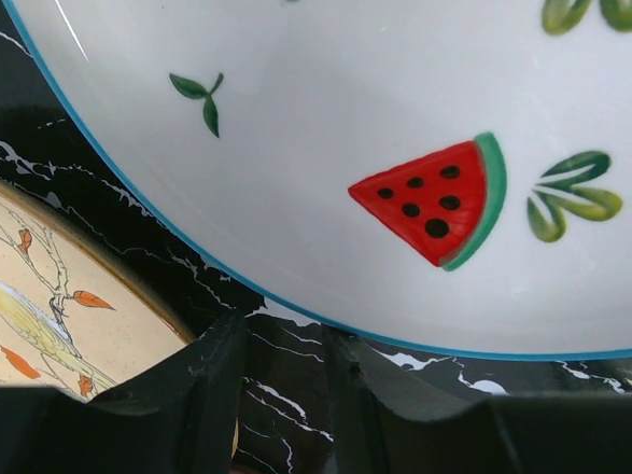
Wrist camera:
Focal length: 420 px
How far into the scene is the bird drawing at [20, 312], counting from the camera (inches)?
It's about 8.0 in away.
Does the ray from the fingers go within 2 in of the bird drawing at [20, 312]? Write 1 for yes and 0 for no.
0
